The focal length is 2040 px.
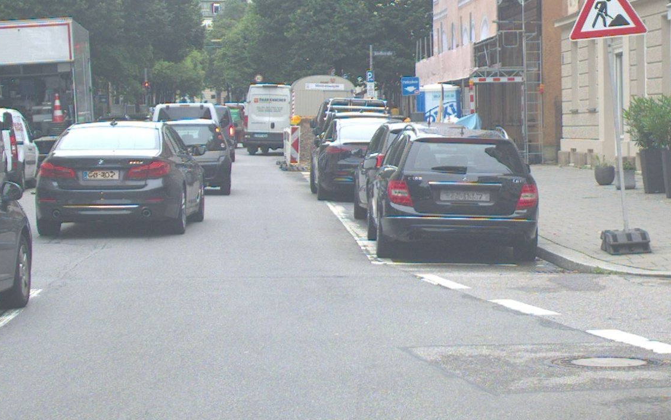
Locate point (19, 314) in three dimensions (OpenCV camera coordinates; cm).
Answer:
(-248, 81, 1608)

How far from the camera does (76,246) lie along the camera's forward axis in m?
24.2

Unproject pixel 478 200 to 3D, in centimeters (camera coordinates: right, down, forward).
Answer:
(151, -10, 2160)

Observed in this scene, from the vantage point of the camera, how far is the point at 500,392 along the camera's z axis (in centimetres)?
1142

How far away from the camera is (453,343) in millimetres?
13730

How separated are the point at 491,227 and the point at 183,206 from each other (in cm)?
460

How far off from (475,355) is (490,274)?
7086 mm

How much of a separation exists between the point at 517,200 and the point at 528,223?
0.86ft

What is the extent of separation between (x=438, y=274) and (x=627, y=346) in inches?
249

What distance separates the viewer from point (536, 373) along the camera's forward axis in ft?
40.0

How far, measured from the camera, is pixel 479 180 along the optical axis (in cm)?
2162

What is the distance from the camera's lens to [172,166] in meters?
25.3

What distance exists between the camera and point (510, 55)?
68.6 metres

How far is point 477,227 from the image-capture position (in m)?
21.5

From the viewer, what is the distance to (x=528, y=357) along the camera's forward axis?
41.6 ft

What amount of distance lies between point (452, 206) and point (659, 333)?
7.45 metres

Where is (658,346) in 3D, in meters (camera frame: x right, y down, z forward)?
(2.12, 0.89, 13.42)
